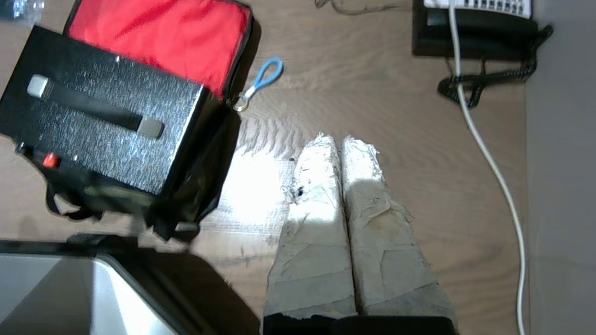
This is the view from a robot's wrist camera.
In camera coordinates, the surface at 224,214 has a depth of 62.8 cm.
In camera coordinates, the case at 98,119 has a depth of 49.6 cm.
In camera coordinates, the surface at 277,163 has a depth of 63.7 cm.
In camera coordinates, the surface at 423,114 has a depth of 63.9 cm.
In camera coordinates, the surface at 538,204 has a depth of 58.5 cm.
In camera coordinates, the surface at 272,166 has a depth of 63.6 cm.
